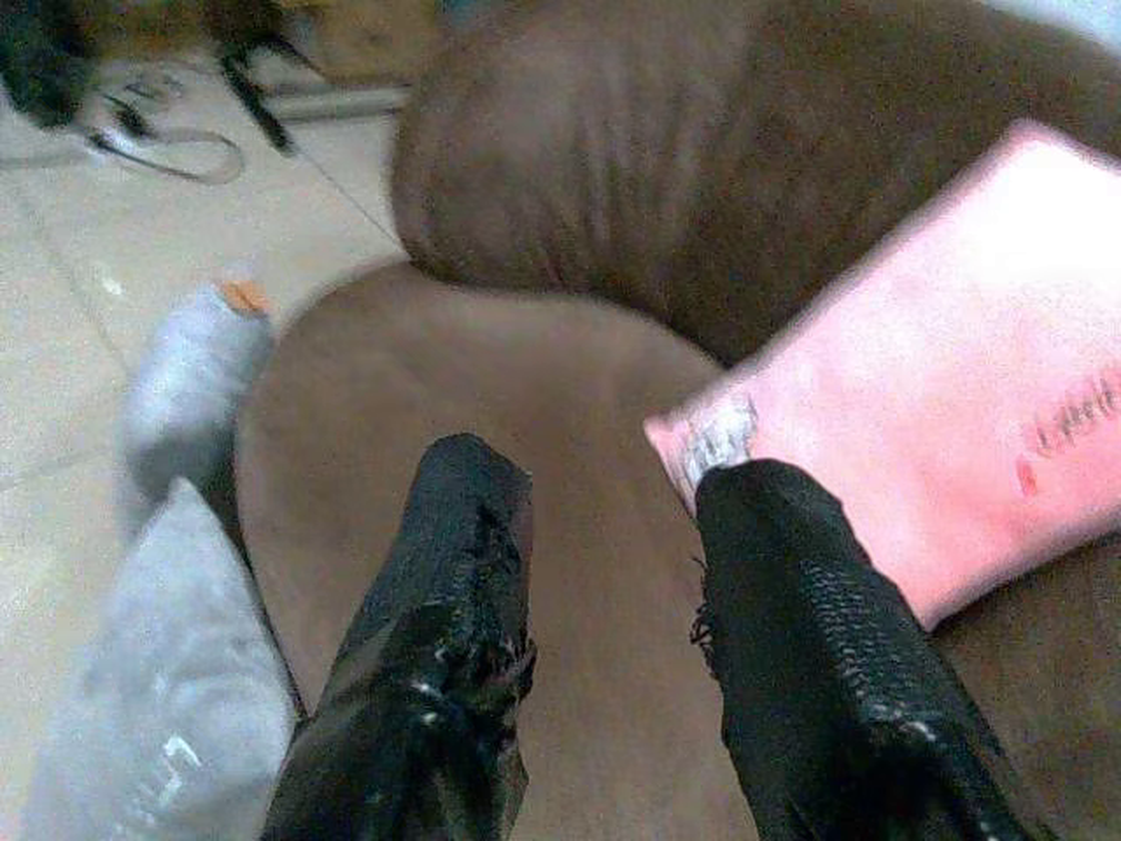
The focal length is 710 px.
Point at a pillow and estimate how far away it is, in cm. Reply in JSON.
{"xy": [943, 389], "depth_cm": 45.2}
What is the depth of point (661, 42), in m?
0.691
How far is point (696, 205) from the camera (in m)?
0.737
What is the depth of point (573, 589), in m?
0.544
